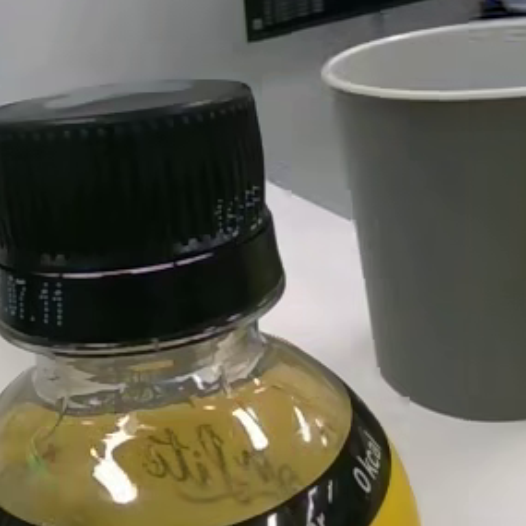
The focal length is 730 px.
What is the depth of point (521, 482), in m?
0.433
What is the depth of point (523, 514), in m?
0.413
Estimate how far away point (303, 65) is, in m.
2.026
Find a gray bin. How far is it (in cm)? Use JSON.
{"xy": [493, 211], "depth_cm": 40.1}
